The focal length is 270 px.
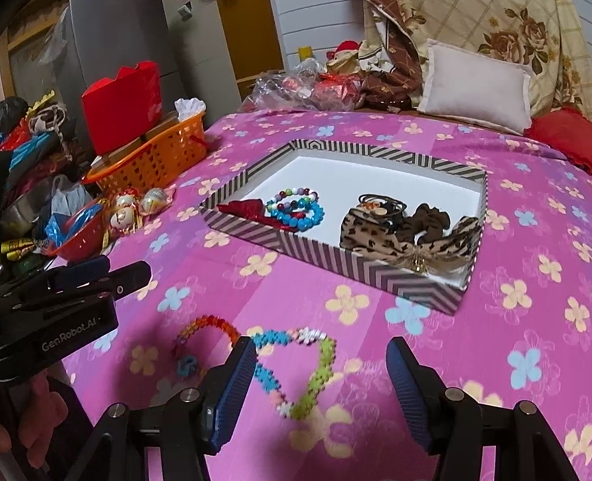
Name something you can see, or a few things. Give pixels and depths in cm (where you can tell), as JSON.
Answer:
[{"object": "striped shallow box", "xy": [280, 241], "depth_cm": 26.8}, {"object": "multicoloured bead necklace", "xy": [310, 374]}]

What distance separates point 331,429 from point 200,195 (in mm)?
421

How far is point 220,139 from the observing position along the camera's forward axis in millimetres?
691

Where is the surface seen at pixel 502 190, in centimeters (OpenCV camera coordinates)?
(30.7, -8.8, 30.9)

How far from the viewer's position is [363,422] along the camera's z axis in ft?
0.466

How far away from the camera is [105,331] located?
102 millimetres

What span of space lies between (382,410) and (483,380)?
0.265 ft

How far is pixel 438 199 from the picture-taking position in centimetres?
30.7

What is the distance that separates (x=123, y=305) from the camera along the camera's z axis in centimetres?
28.2

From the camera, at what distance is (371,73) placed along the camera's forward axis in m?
0.803

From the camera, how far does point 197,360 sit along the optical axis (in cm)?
20.5

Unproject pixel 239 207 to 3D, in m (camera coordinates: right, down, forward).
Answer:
(-0.071, -0.042, 0.329)

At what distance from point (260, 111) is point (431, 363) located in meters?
0.921

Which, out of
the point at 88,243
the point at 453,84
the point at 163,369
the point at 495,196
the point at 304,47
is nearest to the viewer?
the point at 163,369

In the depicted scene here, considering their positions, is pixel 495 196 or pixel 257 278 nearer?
pixel 257 278

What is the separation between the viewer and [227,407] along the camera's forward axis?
7.2cm

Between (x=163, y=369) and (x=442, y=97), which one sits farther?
(x=442, y=97)

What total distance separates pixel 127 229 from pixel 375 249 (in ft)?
1.410
